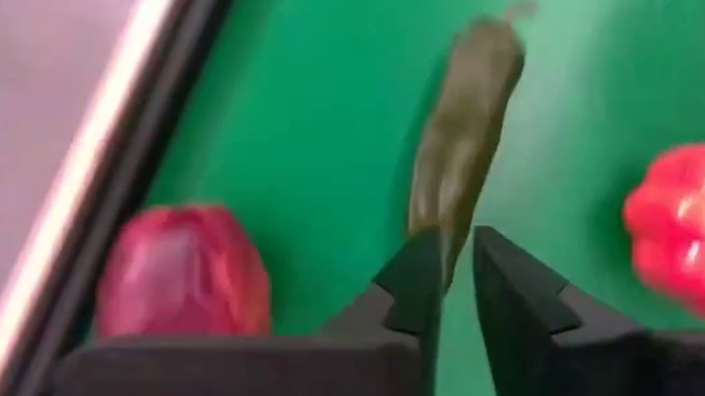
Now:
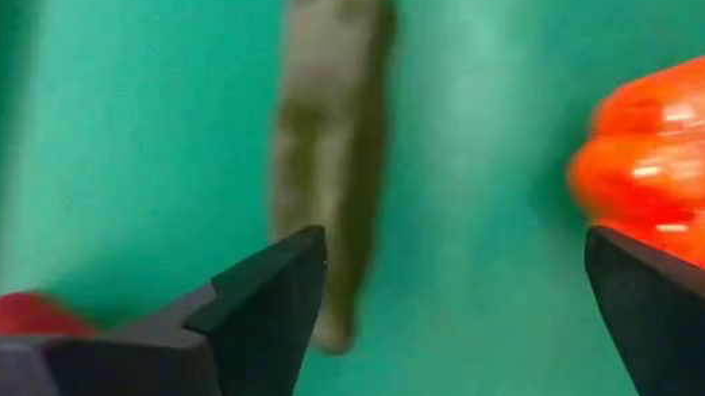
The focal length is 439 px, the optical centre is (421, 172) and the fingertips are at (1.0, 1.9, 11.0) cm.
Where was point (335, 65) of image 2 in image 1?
[479, 95]
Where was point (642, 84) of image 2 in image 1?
[691, 150]
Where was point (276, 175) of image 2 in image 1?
[422, 157]
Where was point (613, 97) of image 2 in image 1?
[665, 156]
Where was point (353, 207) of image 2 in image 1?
[465, 198]
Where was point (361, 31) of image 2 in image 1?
[499, 77]
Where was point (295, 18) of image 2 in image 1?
[458, 58]
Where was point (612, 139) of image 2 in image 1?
[664, 184]
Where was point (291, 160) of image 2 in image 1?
[435, 152]
